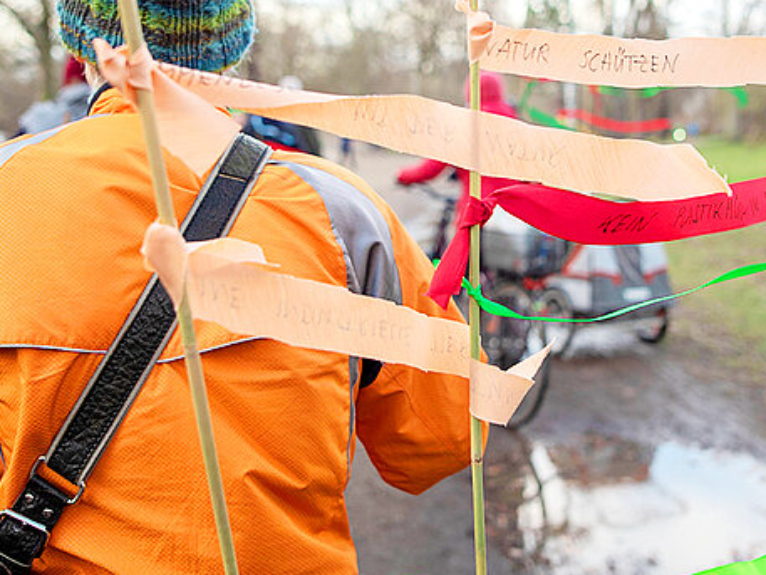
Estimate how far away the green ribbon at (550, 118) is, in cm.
632.4
